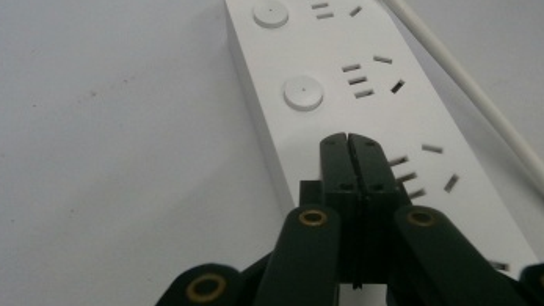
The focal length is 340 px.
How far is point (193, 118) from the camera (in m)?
0.15
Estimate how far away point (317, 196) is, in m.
0.09
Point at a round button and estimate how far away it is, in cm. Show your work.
Position in the image: (303, 91)
Endpoints: (284, 93), (322, 93)
Size in pixels = 322 - 284 = 38 px
True size ≈ 1.4 cm
Depth = focal length · true size / size in pixels = 340 · 1.4 / 38 = 12.5 cm
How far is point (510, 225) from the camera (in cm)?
11.1
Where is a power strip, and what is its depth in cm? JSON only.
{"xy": [333, 79], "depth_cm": 13.1}
